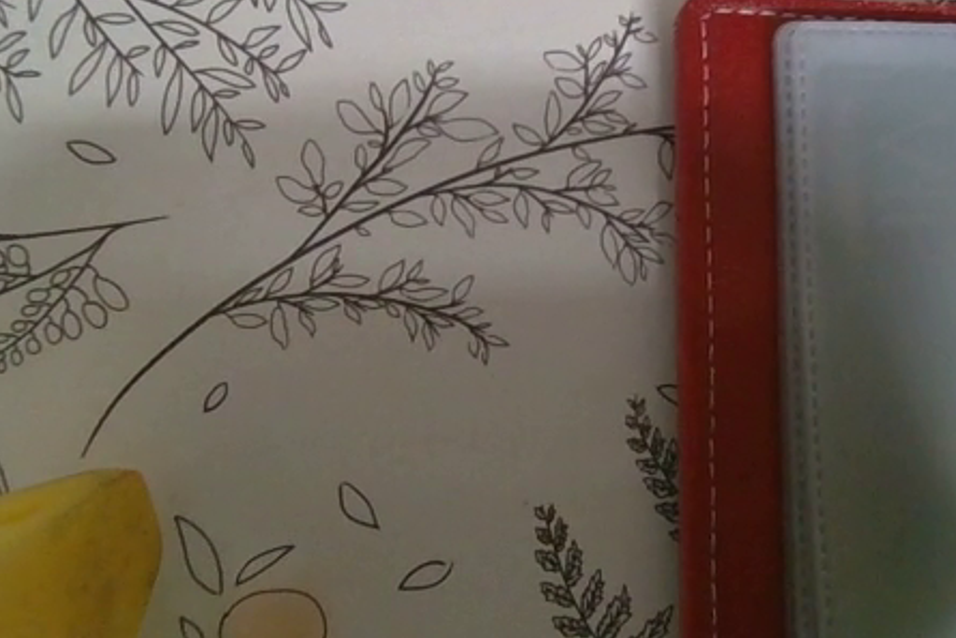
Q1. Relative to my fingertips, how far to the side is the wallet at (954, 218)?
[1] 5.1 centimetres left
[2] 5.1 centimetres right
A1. [2] 5.1 centimetres right

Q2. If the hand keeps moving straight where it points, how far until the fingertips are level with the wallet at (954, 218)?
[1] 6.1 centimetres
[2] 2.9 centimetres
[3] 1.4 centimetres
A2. [2] 2.9 centimetres

